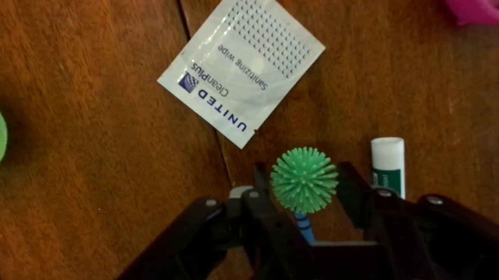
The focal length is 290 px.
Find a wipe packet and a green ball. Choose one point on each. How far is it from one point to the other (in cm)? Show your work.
Wipe packet: at (248, 55), depth ≈ 16.9 cm
Green ball: at (304, 183), depth ≈ 16.0 cm
Difference in the image plane ≈ 8.1 cm
Depth difference = 16.9 − 16.0 = 0.9 cm
Total distance = √(difference in the image plane² + depth difference²) = √(8.1² + 0.9²) = 8.1 cm
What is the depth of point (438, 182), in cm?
19.7
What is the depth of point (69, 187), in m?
0.180
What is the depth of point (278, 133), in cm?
18.3
